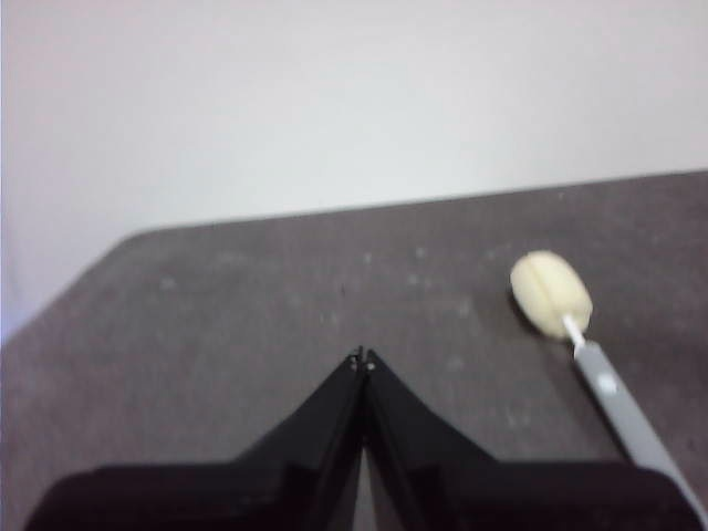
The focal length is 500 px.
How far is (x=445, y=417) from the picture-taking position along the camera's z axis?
0.348 m

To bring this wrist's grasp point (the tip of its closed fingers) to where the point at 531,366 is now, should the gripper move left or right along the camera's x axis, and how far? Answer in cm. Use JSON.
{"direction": "right", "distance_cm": 13.1}

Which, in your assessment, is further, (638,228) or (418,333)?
(638,228)

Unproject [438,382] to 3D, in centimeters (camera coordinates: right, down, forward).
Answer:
(5.8, 8.8, 38.3)

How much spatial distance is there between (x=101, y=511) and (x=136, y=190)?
0.794 m

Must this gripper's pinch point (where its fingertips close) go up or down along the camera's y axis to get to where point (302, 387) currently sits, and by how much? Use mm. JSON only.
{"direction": "down", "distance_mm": 69}

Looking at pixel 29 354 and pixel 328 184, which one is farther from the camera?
pixel 328 184

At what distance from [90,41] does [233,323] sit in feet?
1.553

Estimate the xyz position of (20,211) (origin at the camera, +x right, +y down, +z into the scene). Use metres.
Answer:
(-0.525, -0.084, 0.774)

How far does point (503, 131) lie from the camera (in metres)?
0.741

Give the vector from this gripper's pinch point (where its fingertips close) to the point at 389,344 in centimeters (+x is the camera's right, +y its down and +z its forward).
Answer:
(2.4, 4.1, 30.3)

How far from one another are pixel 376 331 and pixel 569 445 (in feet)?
0.629

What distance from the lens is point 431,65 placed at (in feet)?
2.307

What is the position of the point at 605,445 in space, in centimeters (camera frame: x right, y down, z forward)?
(15.0, 11.1, 31.2)

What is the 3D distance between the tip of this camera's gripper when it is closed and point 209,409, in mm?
288

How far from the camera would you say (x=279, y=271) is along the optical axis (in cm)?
59.8

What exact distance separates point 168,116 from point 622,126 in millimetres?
660

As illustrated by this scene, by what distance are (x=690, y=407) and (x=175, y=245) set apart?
0.638 m

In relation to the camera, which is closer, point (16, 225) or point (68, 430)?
point (68, 430)

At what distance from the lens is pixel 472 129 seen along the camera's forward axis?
0.740 m

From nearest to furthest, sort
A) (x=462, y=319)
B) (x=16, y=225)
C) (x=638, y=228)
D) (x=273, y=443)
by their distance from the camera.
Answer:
(x=273, y=443), (x=462, y=319), (x=638, y=228), (x=16, y=225)

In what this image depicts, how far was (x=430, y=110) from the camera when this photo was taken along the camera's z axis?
0.727 metres

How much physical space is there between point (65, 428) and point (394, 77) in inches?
22.61

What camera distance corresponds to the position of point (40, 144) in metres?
0.736

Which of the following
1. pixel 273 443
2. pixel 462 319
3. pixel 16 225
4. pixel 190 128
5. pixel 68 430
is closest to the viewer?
pixel 273 443

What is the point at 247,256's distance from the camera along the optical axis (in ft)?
2.145

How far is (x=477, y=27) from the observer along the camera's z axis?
2.245ft
